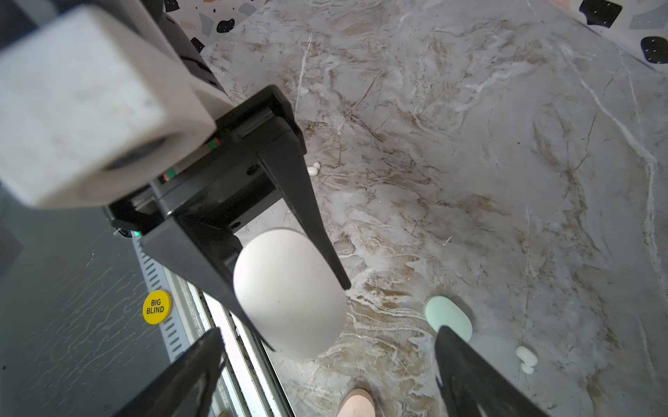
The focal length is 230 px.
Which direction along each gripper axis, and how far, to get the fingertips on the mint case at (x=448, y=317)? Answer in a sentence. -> Go 15.3 centimeters to the right, 16.3 centimeters down and 14.1 centimeters forward.
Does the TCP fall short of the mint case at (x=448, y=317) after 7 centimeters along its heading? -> Yes
